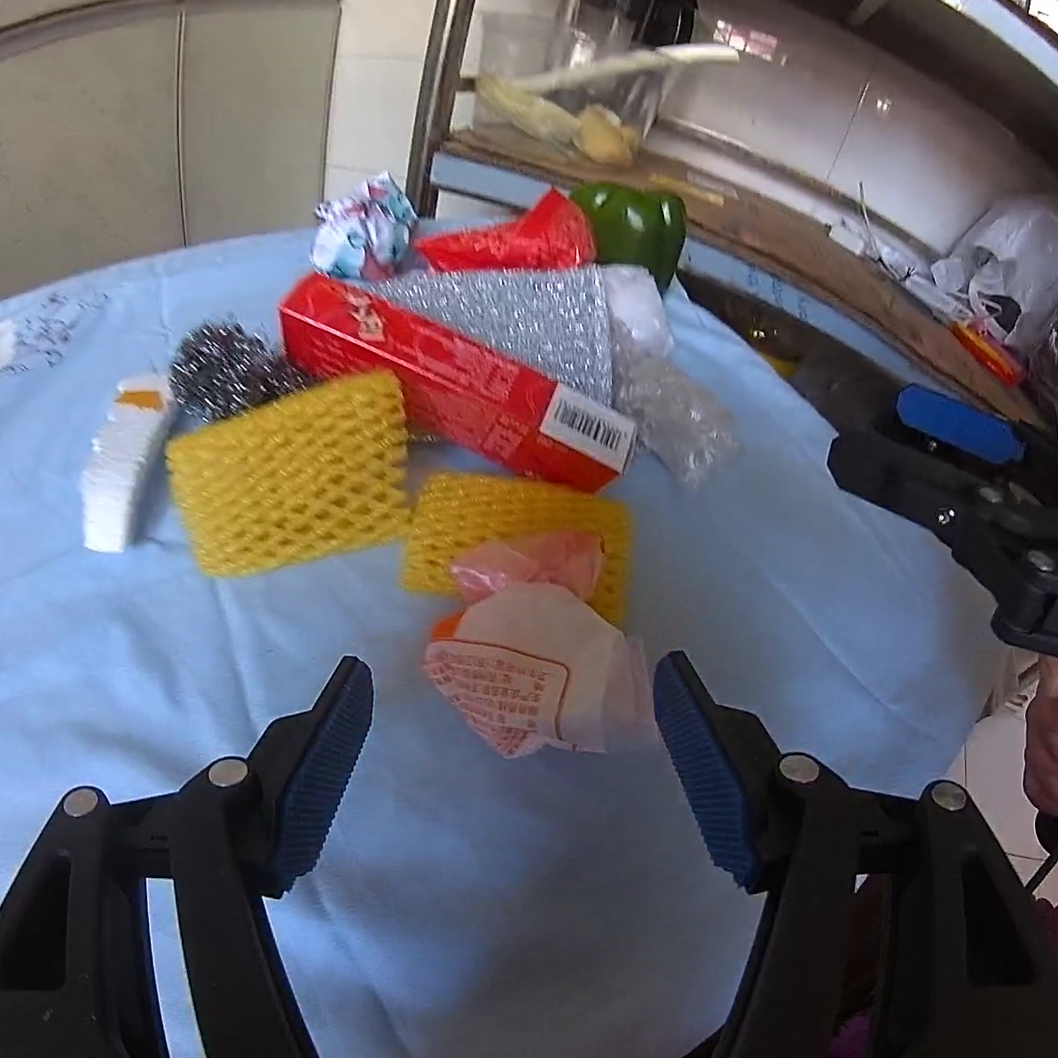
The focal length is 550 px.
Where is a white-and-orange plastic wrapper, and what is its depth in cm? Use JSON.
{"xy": [529, 662], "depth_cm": 13.0}
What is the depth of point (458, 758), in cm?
14.5
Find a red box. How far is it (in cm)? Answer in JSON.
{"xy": [469, 394], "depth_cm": 17.6}
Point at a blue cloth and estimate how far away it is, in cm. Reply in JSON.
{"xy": [489, 914], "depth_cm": 11.6}
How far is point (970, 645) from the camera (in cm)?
21.3
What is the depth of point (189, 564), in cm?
16.4
